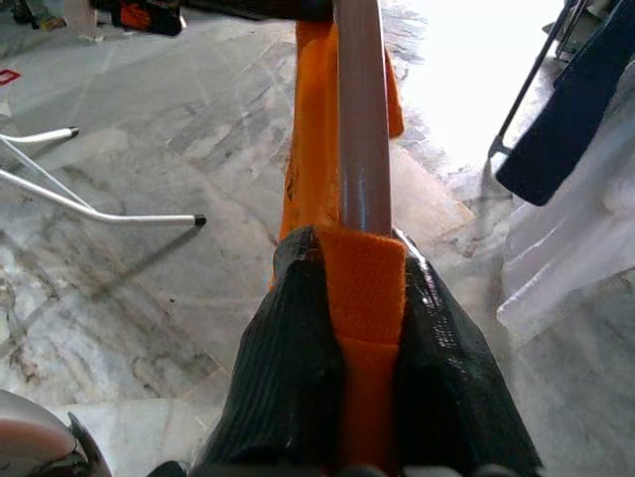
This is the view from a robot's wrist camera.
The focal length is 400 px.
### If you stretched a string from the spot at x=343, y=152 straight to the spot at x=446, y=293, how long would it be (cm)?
3.1 cm.

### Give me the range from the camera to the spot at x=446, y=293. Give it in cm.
6.8 cm.

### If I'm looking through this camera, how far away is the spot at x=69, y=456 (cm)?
37.2 cm.

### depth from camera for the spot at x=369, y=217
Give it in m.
0.070 m.

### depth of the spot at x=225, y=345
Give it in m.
0.816 m.

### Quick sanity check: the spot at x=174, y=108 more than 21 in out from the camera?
Yes.

